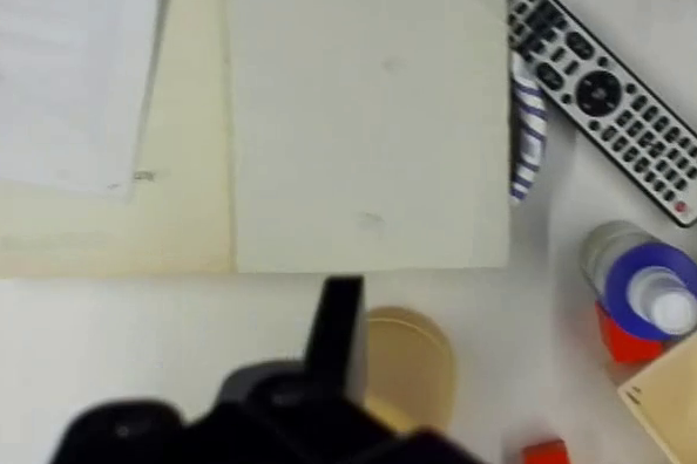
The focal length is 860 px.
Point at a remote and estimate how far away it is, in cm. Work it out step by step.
Position in the image: (621, 116)
Endpoints: (576, 125), (629, 70)
Span in pixels = √((629 - 576)² + (125 - 70)²) = 76 px
Actual span ≈ 4.8 cm
Depth = focal length × actual span / span in pixels = 860 × 4.8 / 76 = 54.3 cm
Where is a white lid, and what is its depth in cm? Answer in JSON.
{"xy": [663, 300], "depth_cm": 39.6}
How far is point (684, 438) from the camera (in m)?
0.58
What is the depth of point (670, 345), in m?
0.54
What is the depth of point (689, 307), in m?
0.39
